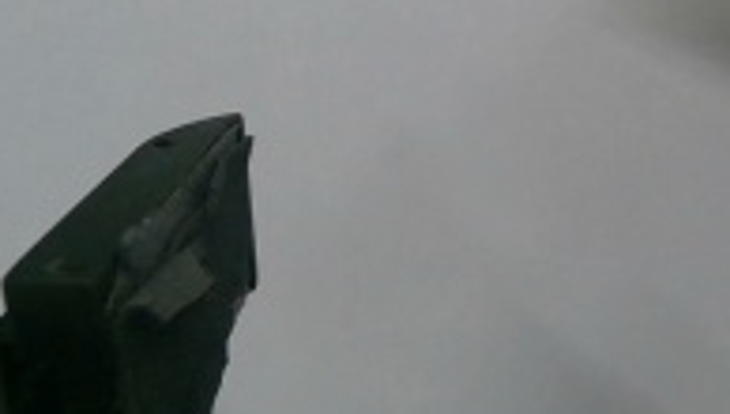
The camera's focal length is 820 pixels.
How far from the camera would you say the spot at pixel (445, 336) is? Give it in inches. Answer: About 6.5 in.
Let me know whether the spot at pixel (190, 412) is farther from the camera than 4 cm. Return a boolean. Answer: True
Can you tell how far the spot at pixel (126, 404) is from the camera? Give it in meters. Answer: About 0.073 m.
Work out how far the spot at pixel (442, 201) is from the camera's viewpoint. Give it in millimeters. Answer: About 182 mm.
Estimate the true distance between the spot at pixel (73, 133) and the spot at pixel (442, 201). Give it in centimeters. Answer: About 9.5 cm.
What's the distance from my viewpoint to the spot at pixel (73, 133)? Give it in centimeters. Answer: About 21.2 cm.
